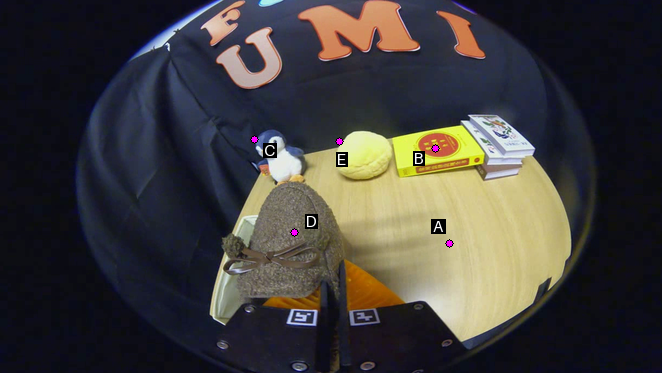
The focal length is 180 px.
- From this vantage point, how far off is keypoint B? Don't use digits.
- forty-five centimetres
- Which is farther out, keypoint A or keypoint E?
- keypoint E
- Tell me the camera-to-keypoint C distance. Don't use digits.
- eighty-eight centimetres
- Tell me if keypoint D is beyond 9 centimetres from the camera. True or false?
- true
